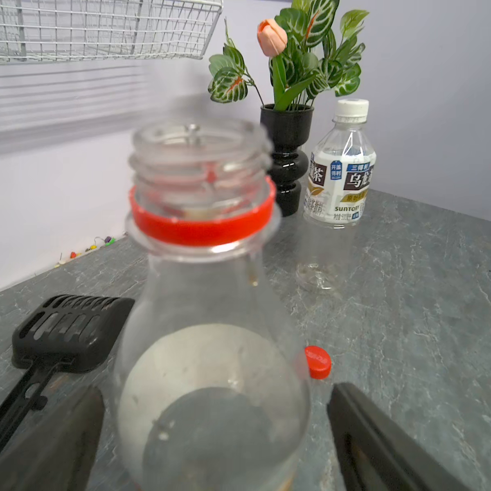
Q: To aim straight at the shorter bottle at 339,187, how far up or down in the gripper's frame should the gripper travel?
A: You need 0.004 meters up.
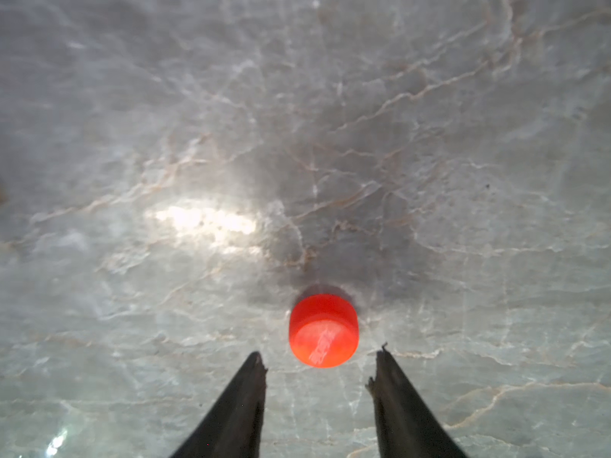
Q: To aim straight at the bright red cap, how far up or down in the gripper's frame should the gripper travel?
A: You need 0.008 meters up.
